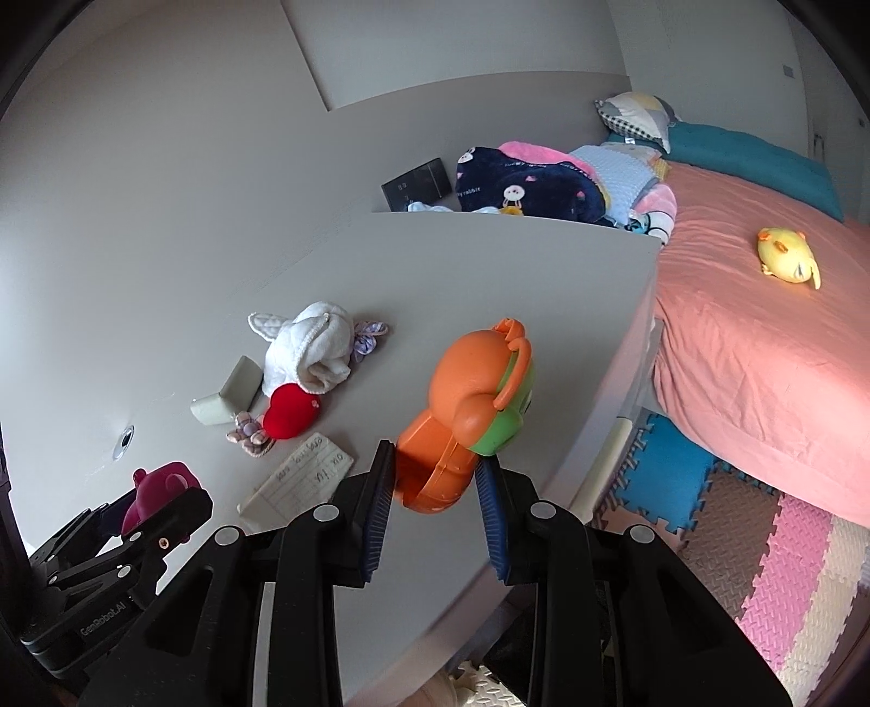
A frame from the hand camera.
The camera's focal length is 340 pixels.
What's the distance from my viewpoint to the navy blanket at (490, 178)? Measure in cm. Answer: Around 56.5 cm
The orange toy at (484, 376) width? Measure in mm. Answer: Around 28 mm
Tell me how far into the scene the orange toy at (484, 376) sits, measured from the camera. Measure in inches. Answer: Around 3.7 in
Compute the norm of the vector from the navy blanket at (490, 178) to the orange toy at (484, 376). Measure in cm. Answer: Around 60.4 cm
